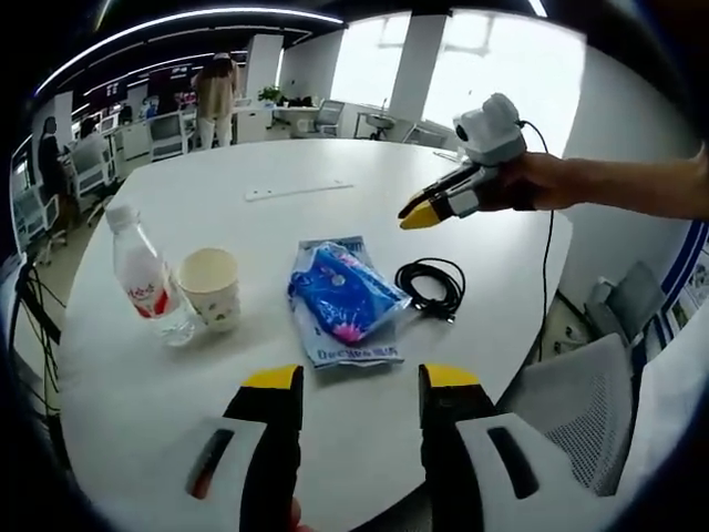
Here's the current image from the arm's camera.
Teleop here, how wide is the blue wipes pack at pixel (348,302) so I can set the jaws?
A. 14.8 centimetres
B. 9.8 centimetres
A

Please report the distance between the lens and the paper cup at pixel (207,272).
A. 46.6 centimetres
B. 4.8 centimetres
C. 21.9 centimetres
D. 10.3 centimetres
C

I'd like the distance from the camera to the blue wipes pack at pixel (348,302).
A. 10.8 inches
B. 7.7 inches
A

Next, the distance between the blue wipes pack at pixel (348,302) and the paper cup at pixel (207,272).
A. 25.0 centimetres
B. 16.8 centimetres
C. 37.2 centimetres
B

